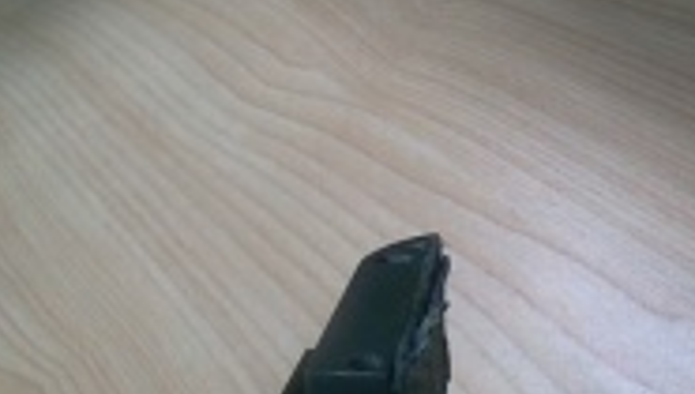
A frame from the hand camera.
What is the Euclidean distance between the spot at (x=486, y=298) and the spot at (x=178, y=181)? Use cm. Roughly is fine. Digits only.
12
What is the Euclidean distance between the spot at (x=644, y=54) and the spot at (x=73, y=24)? Use cm. Roughly is fine. Digits only.
25
What is the Euclidean distance between the spot at (x=80, y=249) and the spot at (x=212, y=249)? Use cm. Roughly is fine. Digits only.
5
What depth does the camera see the spot at (x=644, y=54) at? Use cm. Roughly is fine. Digits only.
21
